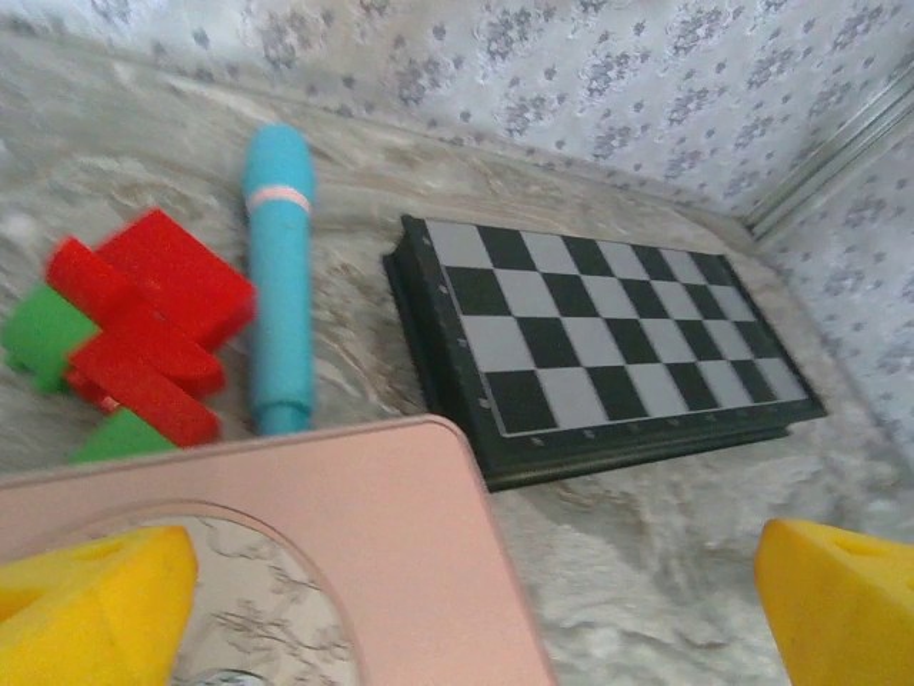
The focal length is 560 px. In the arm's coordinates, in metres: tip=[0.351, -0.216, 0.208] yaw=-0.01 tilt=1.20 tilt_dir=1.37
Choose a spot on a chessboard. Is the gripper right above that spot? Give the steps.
Chessboard: pixel (600, 329)
Going straight down, the gripper lands at: (315, 669)
Error right in the image ≈ 0.171 m
Error up in the image ≈ 0.234 m
Image right, in the arm's axes = (cos(yaw), sin(yaw)) = (cos(-0.01), sin(-0.01)) = (1.000, -0.010)
Image up, in the arm's axes = (-sin(yaw), cos(yaw)) = (0.010, 1.000)
Move = error right × image right + error up × image up = 0.171 × (1.000, -0.010) + 0.234 × (0.010, 1.000) = (0.173, 0.232) m
New position = tip + move = (0.351, -0.216) + (0.173, 0.232) = (0.524, 0.016) m
Length of the move = √(0.173² + 0.232²) = 0.289 m
Lined up (within 0.02 m)? 0.289 ≥ 0.02, so no
